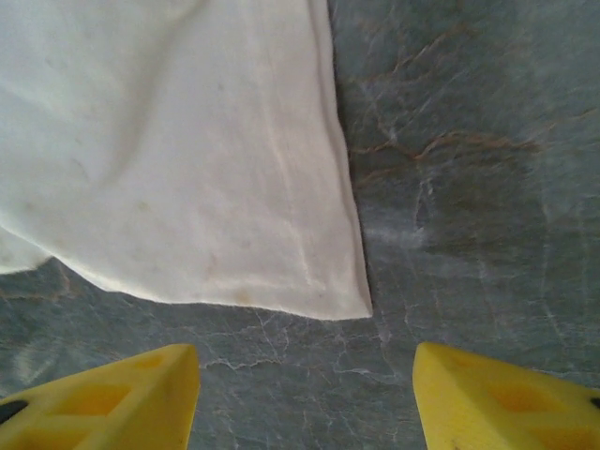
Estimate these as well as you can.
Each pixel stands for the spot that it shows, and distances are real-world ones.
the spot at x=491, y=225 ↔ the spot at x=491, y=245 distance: 0.6 cm
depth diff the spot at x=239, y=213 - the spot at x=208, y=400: -5.7 cm
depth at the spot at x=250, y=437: 19.1 cm
